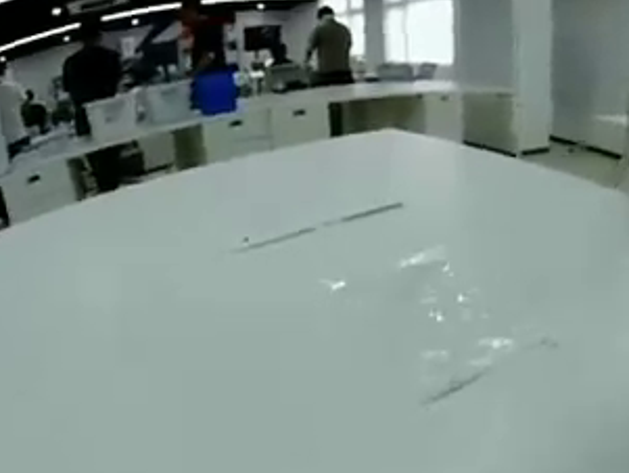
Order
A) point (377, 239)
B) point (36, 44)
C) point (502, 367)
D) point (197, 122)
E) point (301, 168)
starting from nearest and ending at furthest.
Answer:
point (502, 367), point (377, 239), point (301, 168), point (197, 122), point (36, 44)

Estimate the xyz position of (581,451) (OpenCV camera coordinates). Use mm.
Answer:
(188, 147, 244)

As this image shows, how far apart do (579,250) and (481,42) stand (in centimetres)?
498.1

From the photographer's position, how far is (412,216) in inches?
27.08

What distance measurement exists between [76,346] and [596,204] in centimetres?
85.1

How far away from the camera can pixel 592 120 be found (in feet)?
14.461

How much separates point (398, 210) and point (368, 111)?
3.519 meters

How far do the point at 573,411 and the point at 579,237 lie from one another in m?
0.373

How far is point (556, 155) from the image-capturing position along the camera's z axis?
14.619 feet

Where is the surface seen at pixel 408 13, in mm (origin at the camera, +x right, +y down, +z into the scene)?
(1313, -3432, 6048)

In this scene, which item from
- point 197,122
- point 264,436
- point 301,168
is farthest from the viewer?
point 197,122

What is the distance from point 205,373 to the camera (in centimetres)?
37.9

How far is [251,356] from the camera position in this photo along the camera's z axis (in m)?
0.396

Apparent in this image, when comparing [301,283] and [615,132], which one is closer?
[301,283]

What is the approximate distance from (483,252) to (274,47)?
19.809 ft

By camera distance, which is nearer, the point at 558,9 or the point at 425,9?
the point at 558,9

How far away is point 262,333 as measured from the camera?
430 mm

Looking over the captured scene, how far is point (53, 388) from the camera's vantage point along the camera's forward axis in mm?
373

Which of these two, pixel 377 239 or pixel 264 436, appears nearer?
pixel 264 436

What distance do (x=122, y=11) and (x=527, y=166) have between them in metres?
6.715

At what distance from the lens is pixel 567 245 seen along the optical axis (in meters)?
0.549

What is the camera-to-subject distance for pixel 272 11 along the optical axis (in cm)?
662.2

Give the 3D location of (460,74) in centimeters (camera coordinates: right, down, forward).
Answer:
(172.4, -204.3, 500.4)
